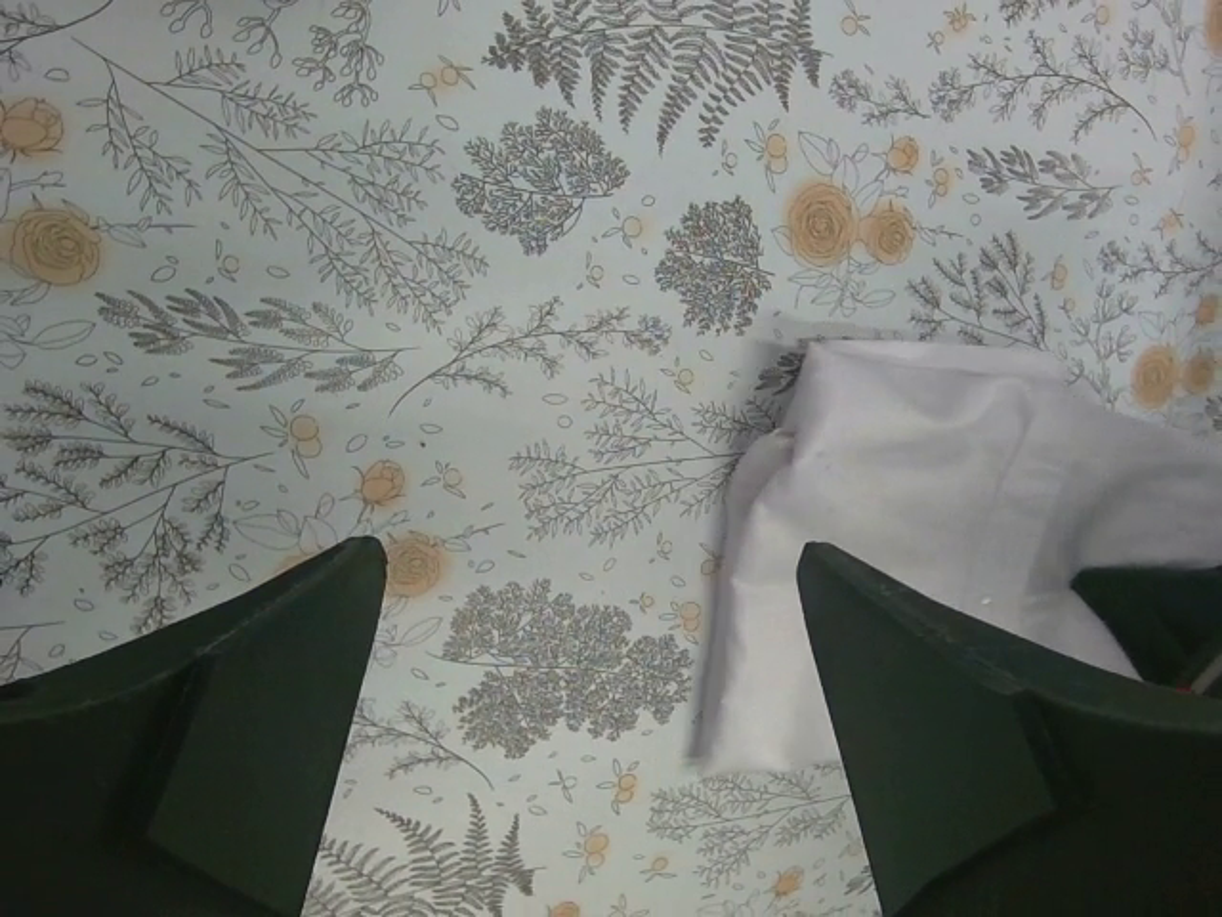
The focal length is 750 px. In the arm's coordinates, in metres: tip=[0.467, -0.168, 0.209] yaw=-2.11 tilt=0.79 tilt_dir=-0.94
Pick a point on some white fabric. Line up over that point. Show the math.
White fabric: at (948, 463)
Spot straight below the gripper: (434, 441)
Error right in the image ≈ 0.252 m
Error up in the image ≈ -0.018 m
Image right, in the arm's axes = (cos(yaw), sin(yaw)) = (cos(-2.11), sin(-2.11)) = (-0.513, -0.858)
Image up, in the arm's axes = (-sin(yaw), cos(yaw)) = (0.858, -0.513)
Move = error right · image right + error up · image up = 0.252 · (-0.513, -0.858) + (-0.018) · (0.858, -0.513) = (-0.145, -0.207) m
Goal = tip + move = (0.467, -0.168) + (-0.145, -0.207) = (0.322, -0.375) m
Distance to move = √((-0.145)² + (-0.207)²) = 0.253 m
Lined up already (within 0.02 m)? 0.253 ≥ 0.02, so no
